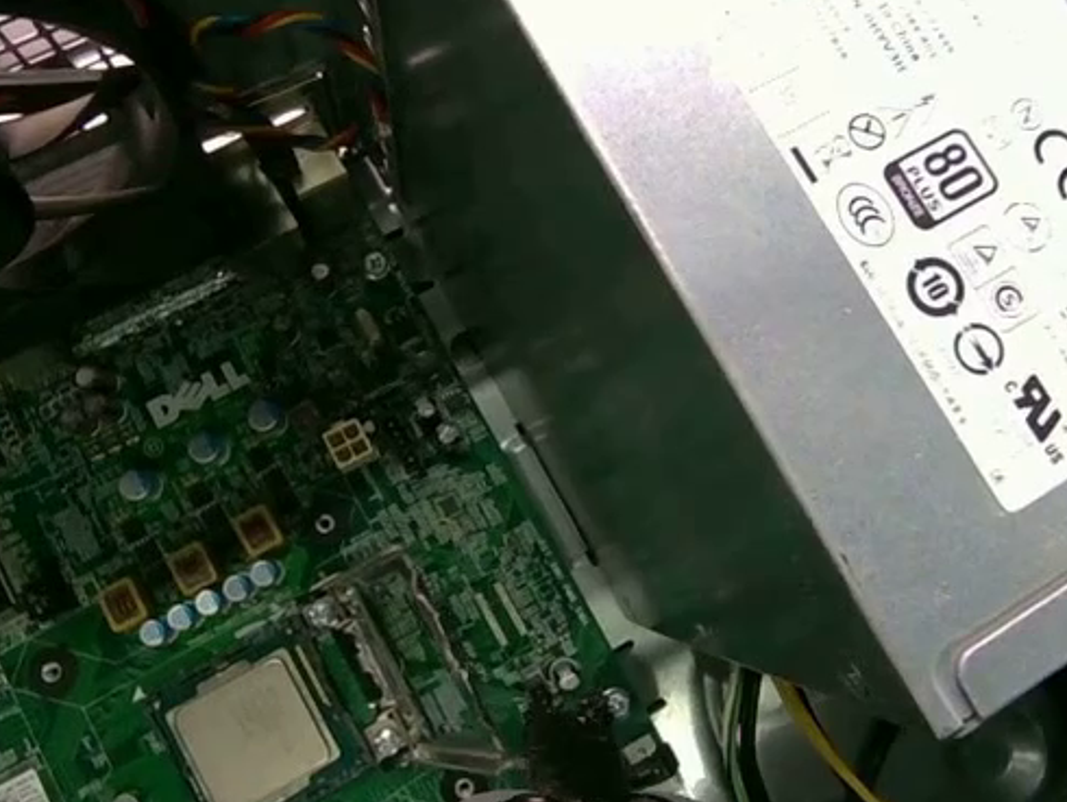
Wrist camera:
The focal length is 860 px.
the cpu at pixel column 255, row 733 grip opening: 3.2 centimeters
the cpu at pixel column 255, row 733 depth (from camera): 20.9 centimeters
